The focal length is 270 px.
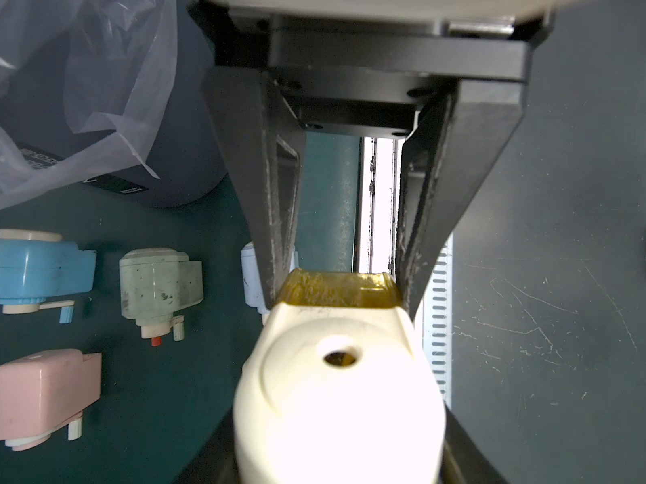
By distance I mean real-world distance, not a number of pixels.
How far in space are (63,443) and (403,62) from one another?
1.676ft

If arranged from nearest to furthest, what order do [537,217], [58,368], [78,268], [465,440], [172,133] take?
[465,440] < [172,133] < [58,368] < [78,268] < [537,217]

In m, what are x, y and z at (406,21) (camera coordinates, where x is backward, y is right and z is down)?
(-0.064, 0.021, -0.051)

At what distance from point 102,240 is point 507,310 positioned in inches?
21.28

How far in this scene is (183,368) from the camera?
354mm

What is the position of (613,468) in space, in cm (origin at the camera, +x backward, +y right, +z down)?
(-34.3, 37.8, 27.5)

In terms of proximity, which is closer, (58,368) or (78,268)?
(58,368)

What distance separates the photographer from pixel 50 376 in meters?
0.29

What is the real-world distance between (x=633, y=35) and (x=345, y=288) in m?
0.64

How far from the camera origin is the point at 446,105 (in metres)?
0.07

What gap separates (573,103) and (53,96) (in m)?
0.57

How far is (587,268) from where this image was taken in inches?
14.15

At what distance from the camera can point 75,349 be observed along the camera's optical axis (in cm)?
32.1

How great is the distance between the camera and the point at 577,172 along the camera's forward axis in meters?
0.37

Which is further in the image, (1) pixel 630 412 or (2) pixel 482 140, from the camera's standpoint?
(1) pixel 630 412

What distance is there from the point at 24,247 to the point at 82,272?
0.06m

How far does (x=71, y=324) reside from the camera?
0.36 m

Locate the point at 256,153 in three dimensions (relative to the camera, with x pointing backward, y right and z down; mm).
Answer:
(-82, -20, -25)

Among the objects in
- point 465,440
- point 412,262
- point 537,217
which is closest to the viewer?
point 465,440

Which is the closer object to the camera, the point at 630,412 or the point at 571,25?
the point at 630,412

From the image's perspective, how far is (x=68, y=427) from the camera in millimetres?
329

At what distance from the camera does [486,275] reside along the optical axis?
0.36 meters

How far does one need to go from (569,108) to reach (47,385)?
71.3cm
